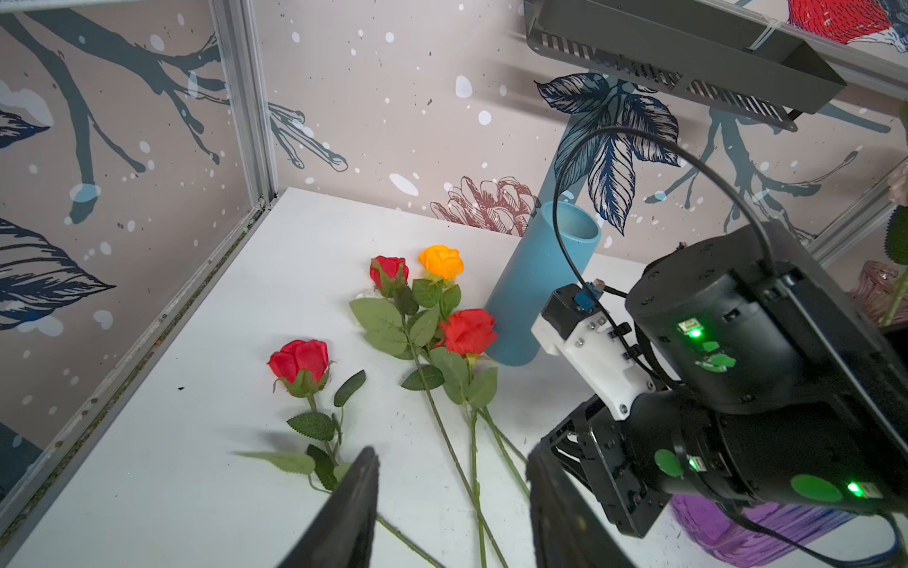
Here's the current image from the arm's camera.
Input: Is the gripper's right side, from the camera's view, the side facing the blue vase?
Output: yes
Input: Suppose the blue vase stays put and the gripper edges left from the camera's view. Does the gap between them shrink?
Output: no
